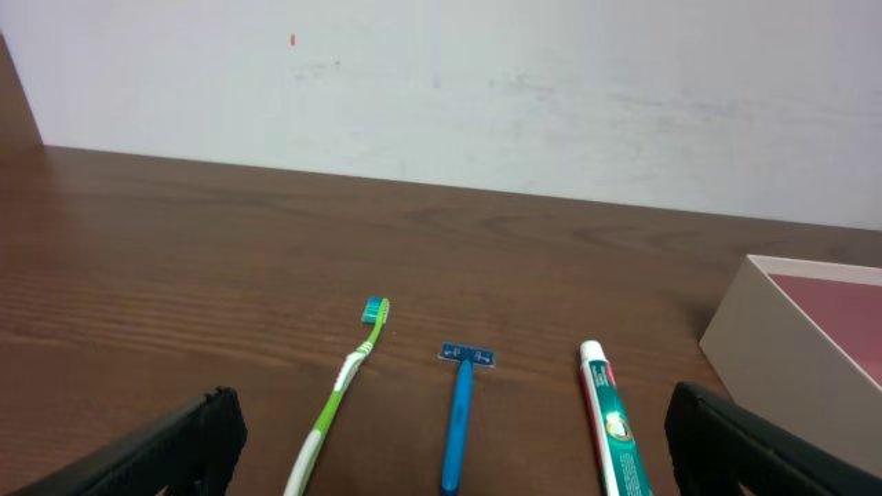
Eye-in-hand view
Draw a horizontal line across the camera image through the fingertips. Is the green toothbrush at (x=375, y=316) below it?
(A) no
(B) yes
A
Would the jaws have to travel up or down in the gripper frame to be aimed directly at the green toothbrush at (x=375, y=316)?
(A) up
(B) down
B
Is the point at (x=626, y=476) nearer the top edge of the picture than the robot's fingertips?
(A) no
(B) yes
A
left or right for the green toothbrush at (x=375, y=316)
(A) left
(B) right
A
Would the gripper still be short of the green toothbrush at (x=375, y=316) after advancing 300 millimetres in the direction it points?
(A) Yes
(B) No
B
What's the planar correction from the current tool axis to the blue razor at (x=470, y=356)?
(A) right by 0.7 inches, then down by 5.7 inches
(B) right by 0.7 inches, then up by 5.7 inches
A
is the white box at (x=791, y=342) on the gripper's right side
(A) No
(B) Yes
B
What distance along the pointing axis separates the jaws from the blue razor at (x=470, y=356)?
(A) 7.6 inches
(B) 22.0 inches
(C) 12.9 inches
A
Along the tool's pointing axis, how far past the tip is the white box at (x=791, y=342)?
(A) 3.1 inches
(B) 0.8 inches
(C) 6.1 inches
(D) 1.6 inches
C
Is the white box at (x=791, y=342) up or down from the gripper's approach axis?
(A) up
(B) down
B
